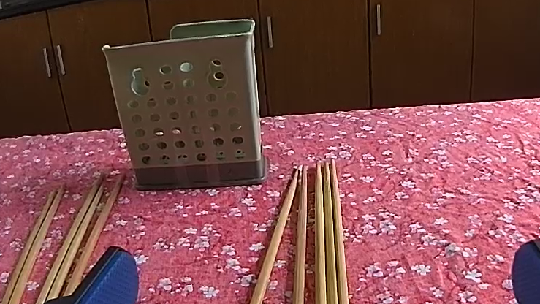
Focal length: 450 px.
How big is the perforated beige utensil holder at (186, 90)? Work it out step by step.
Actual size: about 15.7 cm
Opposite edges: (178, 24), (190, 187)
Apparent size = sqrt((190 - 178)^2 + (187 - 24)^2) = 163 px
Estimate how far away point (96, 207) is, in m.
0.381
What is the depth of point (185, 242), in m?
0.336
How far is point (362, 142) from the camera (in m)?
0.499
